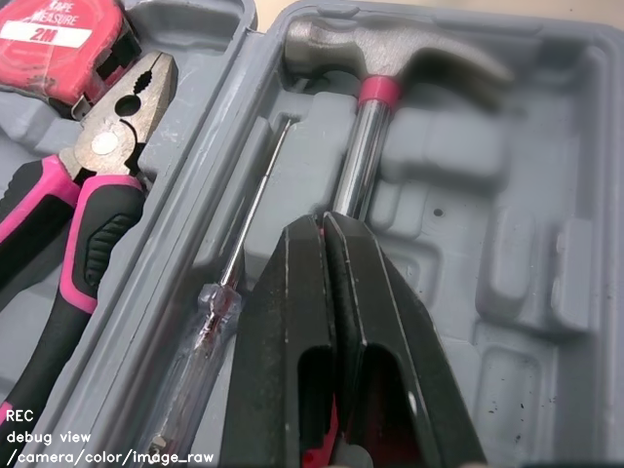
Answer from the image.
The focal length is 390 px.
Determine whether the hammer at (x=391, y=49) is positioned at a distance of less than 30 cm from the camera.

yep

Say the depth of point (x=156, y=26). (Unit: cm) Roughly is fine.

16 cm

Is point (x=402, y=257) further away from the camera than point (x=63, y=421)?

yep

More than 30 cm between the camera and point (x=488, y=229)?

nope

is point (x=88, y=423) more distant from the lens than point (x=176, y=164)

nope

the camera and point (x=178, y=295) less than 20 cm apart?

yep

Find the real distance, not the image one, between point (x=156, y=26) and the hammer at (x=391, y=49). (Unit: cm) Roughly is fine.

10 cm

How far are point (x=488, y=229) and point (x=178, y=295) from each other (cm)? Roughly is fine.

9 cm

